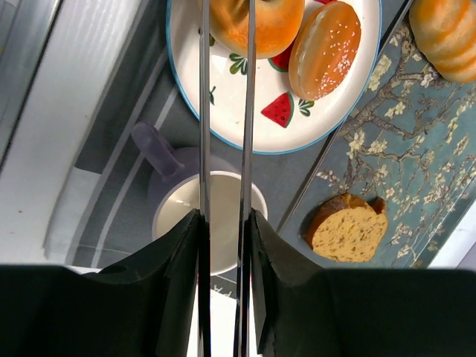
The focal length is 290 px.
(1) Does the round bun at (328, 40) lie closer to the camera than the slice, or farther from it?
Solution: Closer.
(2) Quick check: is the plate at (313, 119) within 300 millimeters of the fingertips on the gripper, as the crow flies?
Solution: Yes.
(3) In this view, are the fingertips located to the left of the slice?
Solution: Yes.
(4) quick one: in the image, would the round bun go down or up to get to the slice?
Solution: Down.
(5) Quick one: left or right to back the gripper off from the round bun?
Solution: Left.
